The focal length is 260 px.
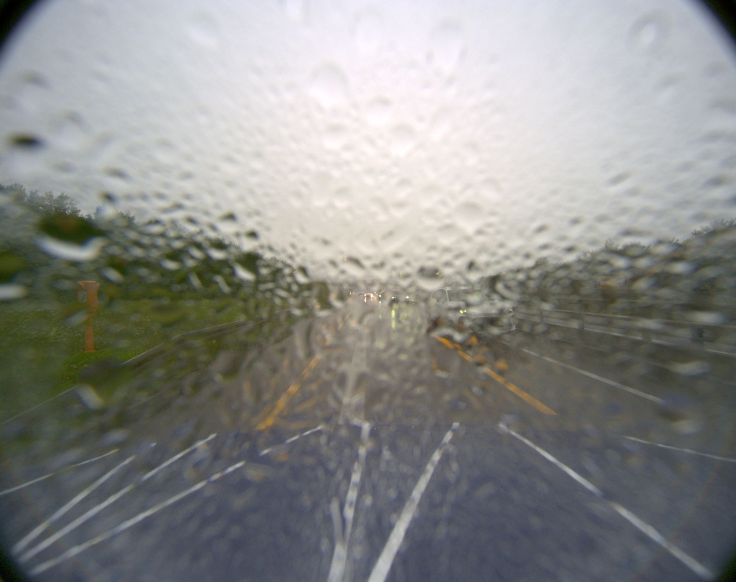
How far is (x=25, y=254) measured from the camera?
78.4 ft

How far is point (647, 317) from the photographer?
38.8ft

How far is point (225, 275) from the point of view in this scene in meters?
45.5

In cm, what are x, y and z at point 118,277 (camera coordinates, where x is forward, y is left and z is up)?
(3140, 3045, 199)

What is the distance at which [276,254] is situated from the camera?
206 feet

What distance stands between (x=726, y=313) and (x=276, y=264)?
6311cm

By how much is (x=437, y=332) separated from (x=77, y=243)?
43.2m

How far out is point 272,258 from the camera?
61.6 metres

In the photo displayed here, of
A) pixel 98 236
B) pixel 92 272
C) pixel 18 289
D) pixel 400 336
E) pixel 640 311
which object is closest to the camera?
pixel 400 336

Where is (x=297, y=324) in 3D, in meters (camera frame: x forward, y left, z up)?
(12.76, 3.55, -1.50)

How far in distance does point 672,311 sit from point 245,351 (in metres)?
16.6

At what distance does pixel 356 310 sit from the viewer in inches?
840

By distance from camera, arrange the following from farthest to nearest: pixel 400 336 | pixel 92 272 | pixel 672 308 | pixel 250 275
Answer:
1. pixel 250 275
2. pixel 92 272
3. pixel 672 308
4. pixel 400 336

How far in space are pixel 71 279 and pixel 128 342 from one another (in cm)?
3115

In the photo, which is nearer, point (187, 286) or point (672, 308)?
point (672, 308)

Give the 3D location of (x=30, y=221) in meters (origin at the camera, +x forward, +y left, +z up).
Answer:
(27.09, 35.56, 7.59)

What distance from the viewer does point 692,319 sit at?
1022 centimetres

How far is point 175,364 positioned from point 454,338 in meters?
7.54

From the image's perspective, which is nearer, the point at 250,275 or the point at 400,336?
the point at 400,336

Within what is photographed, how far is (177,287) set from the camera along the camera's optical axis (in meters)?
37.6

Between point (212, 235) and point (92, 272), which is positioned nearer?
point (92, 272)

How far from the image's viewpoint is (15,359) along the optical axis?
6055 millimetres

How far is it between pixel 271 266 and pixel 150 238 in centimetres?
2671
